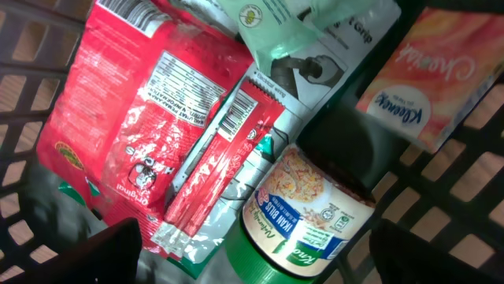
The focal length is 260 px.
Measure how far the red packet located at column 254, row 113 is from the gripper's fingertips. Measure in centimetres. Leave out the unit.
9.4
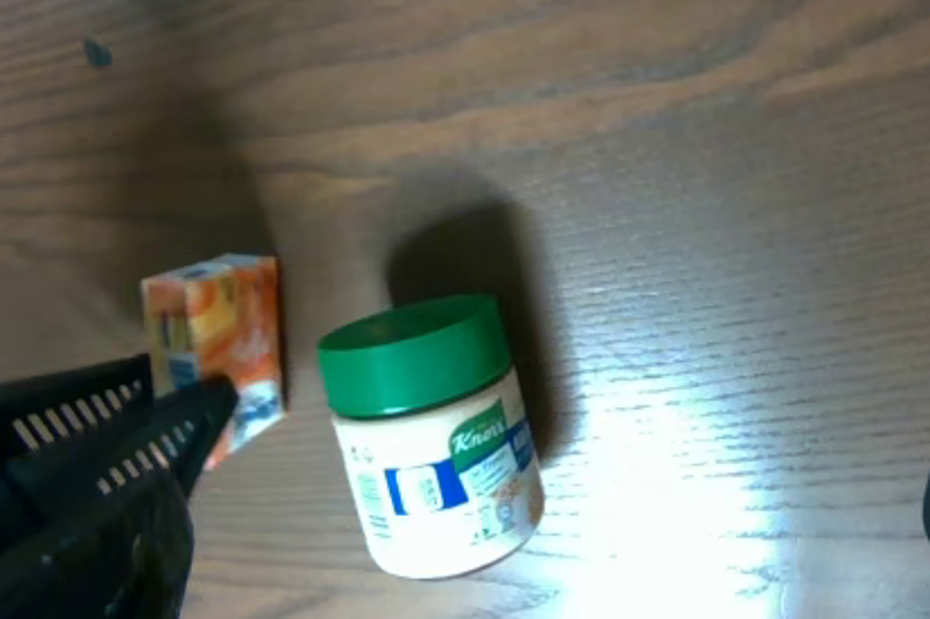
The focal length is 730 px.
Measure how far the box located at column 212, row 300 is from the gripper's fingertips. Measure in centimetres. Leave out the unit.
21.9
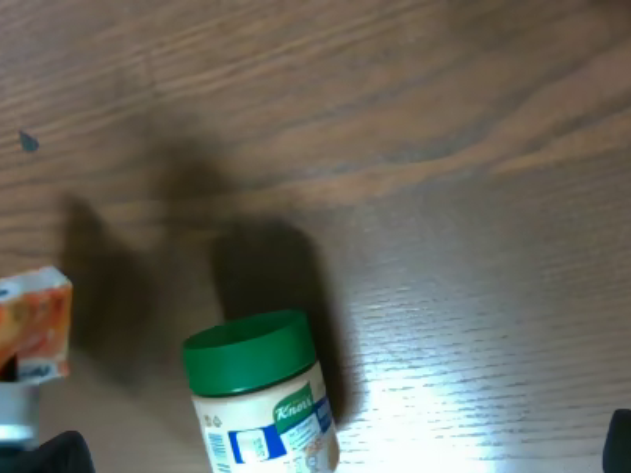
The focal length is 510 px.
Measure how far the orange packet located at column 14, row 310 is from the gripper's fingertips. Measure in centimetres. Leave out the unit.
24.5
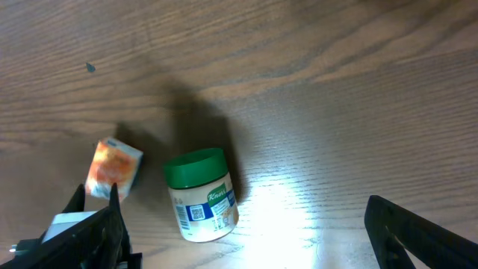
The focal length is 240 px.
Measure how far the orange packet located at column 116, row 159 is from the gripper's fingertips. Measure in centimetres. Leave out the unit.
24.2
